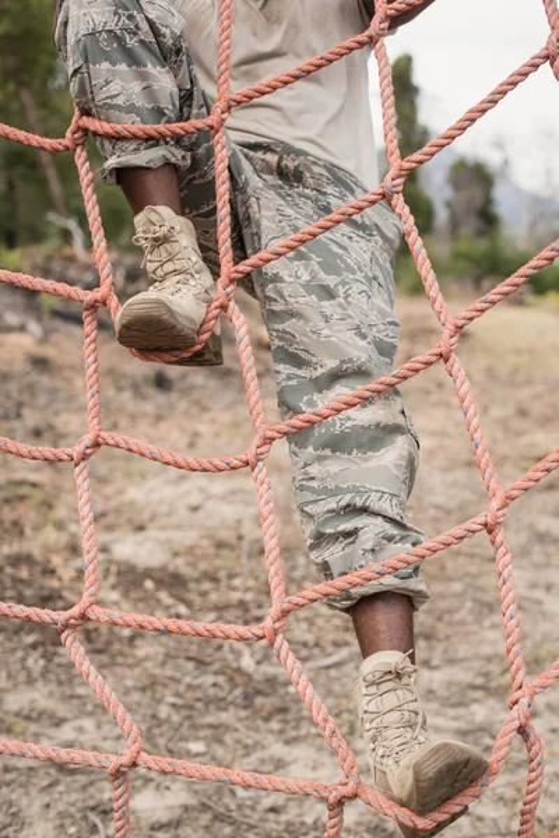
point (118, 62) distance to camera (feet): 7.2
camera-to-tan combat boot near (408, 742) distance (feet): 6.4
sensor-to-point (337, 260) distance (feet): 7.4
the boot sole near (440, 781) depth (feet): 6.2
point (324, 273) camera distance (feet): 7.4
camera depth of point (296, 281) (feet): 7.4
